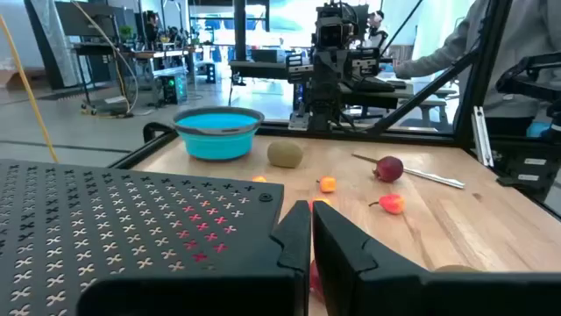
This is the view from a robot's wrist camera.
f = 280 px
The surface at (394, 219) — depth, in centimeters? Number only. 40.7
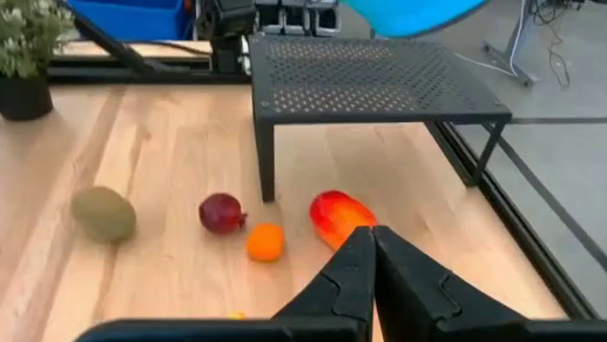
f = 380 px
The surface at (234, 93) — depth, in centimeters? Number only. 70.3
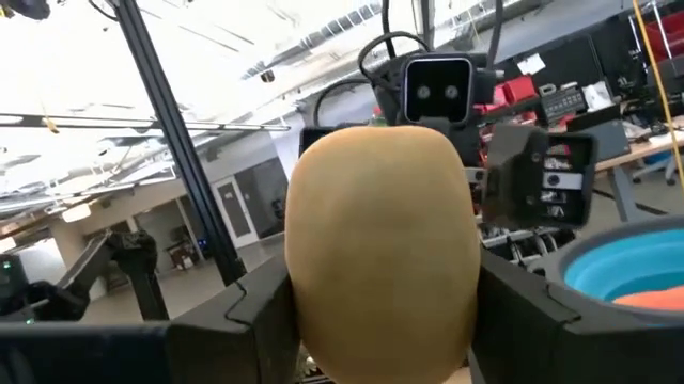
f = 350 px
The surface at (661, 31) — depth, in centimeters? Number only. 352.9
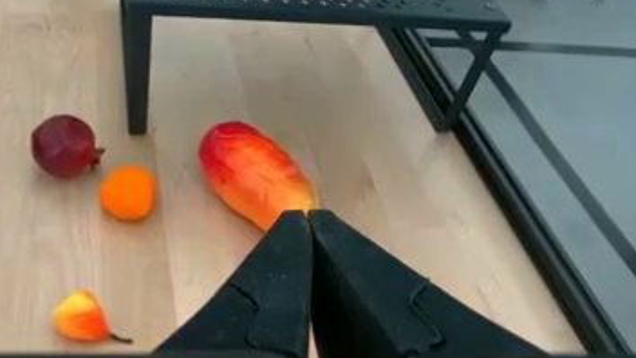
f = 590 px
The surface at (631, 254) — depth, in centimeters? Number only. 187.5
